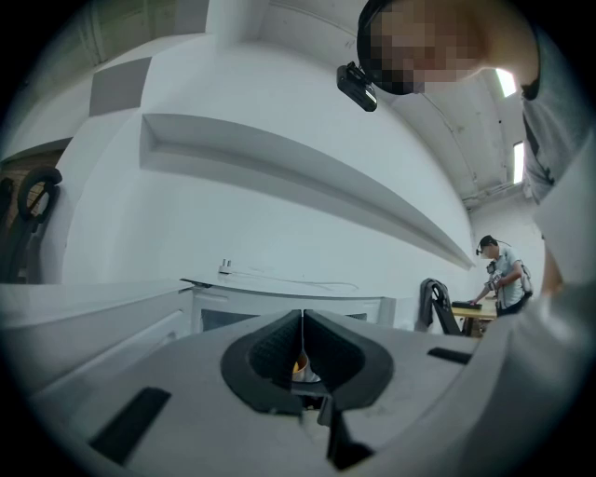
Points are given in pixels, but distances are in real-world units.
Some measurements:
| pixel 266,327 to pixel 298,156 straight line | 56.3 cm |
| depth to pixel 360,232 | 67.2 cm |
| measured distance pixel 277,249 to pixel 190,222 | 31.7 cm |
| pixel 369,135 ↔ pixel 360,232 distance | 57.5 cm |
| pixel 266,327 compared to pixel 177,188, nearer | pixel 266,327 |
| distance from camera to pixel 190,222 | 40.4 cm |
